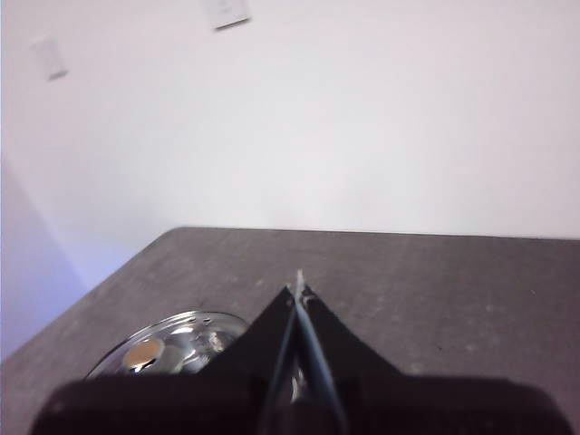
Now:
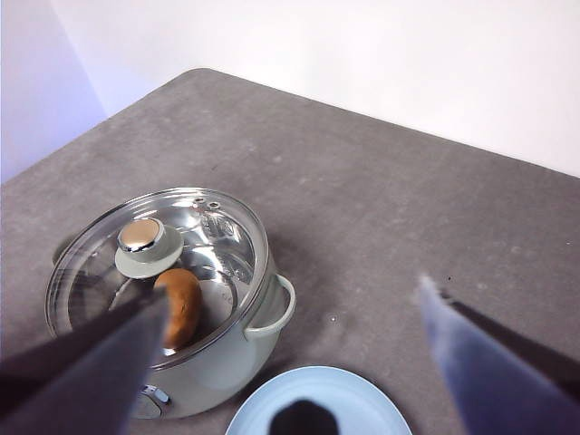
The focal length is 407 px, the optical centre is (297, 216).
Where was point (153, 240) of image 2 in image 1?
[155, 357]
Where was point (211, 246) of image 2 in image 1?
hidden
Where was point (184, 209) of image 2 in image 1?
[180, 337]
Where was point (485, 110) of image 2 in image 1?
[424, 201]
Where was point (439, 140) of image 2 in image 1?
[397, 235]
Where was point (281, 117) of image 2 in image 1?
[255, 248]
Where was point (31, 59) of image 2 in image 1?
[17, 254]
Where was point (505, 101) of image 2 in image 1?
[437, 190]
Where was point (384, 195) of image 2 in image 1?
[362, 290]
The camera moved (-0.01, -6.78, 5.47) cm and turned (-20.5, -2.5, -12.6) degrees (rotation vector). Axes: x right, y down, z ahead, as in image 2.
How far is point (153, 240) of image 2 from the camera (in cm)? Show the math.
Same point in image 1: (155, 357)
Lens distortion: small
Corrected for the turn = (155, 357) rotated by (20.5, 2.5, 12.6) degrees = (170, 176)
Parallax in y = 176 - 240 = -64 px
Pixels from centre = 176 - 216 = -40 px
Depth = (focal length × move down - pixels from centre × move ahead) / parallax = (407 × (-6.78) - (-40) × 5.47) / (-64) = (-2759.46 - (-218.8)) / (-64) = -2540.66 / (-64) = 39.7 cm
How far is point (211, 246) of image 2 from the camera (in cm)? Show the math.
Same point in image 1: hidden, so can't triangulate
Estimated depth ≈ 53.8 cm
